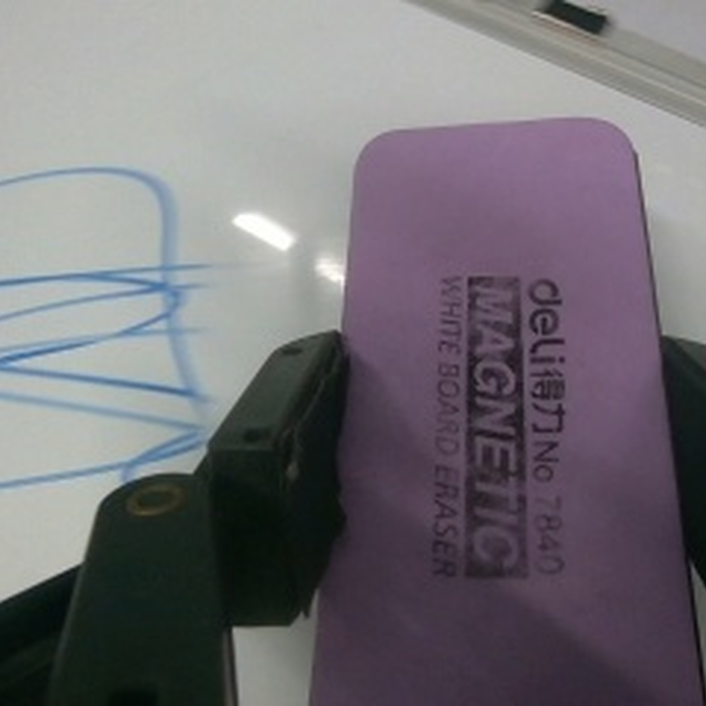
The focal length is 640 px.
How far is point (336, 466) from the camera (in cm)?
8.4
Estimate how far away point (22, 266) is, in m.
0.141
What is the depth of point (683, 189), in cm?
14.6
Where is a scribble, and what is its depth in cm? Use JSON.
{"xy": [148, 286], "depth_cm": 13.8}
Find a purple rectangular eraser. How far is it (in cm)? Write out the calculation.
Location: (507, 595)
Edges: (348, 413), (666, 413)
Size in pixels = 666 - 348 = 318 px
True size ~ 4.1 cm
Distance = focal length * true size / size in pixels = 640 * 4.1 / 318 = 8.3 cm
